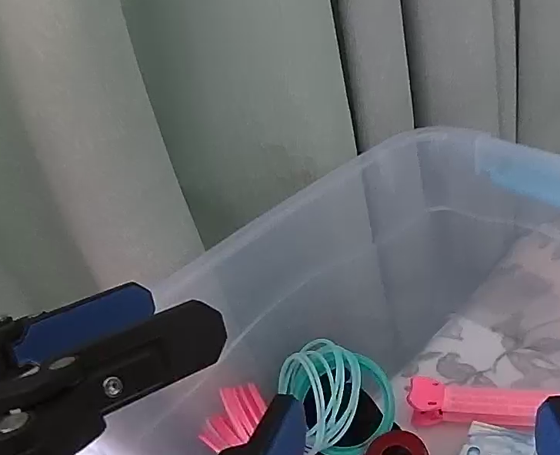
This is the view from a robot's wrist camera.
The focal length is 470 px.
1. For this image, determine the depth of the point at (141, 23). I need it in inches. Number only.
10.5
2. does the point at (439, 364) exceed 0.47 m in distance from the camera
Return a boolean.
false
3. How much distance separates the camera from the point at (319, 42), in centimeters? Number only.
31.2
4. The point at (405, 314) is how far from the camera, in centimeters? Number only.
35.7
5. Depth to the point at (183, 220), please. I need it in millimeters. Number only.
281
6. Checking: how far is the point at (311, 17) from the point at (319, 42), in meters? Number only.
0.020
